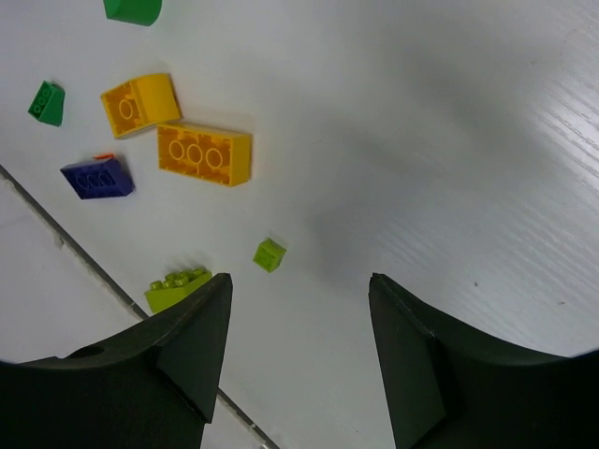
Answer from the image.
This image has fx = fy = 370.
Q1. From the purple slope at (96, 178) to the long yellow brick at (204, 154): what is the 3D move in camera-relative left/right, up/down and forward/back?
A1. Right by 4 inches, then up by 0 inches, then back by 2 inches.

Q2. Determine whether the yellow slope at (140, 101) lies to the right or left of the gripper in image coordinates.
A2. Left.

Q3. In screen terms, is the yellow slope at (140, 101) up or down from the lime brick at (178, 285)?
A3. Up.

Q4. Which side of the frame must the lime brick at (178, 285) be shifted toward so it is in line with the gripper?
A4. Right.

